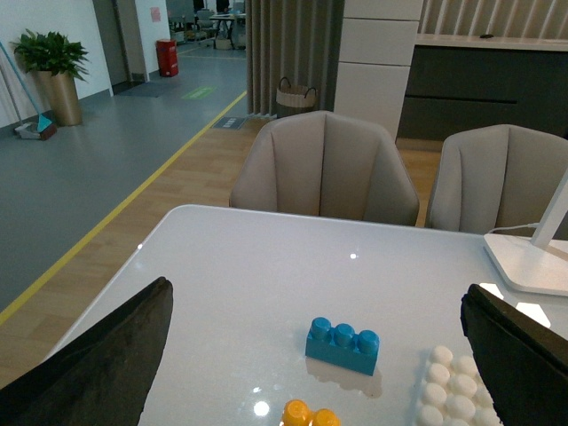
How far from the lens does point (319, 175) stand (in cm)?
90.6

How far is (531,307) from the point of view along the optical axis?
1.955ft

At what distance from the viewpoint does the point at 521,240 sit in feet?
2.352

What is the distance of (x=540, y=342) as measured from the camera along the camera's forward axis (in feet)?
0.244

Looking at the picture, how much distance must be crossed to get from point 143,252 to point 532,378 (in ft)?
2.310

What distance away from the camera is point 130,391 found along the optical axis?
0.260ft

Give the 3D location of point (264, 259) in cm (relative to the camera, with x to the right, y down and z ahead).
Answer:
(-3.7, 8.0, 68.7)

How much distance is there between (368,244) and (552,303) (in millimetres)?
331

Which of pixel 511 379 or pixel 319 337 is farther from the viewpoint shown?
pixel 319 337

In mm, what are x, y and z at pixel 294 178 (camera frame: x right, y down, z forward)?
(28, -101, 916)

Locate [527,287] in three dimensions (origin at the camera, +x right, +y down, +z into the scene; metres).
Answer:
(0.423, 0.119, 0.607)

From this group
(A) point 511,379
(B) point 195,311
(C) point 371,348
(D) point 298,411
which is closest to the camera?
(A) point 511,379

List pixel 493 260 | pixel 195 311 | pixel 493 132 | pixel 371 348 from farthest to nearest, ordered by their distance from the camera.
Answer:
pixel 493 132, pixel 493 260, pixel 195 311, pixel 371 348

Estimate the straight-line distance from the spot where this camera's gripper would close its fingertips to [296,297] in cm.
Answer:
50.8

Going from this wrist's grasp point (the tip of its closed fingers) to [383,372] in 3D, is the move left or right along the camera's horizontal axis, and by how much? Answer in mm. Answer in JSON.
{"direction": "right", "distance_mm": 126}

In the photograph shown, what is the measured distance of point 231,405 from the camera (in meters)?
0.432

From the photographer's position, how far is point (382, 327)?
0.540m

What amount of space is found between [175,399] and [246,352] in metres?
0.109

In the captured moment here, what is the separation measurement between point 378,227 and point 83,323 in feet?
1.974

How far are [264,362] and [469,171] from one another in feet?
2.094

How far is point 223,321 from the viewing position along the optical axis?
0.546m

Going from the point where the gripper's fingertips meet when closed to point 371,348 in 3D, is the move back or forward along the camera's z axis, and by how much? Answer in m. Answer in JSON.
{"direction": "forward", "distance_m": 0.342}

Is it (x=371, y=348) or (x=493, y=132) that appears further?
(x=493, y=132)

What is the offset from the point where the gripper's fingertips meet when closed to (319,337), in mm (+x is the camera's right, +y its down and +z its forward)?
(38, 135, 361)

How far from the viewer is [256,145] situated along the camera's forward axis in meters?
0.910

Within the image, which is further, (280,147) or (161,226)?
(280,147)

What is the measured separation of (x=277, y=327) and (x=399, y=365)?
18.1cm
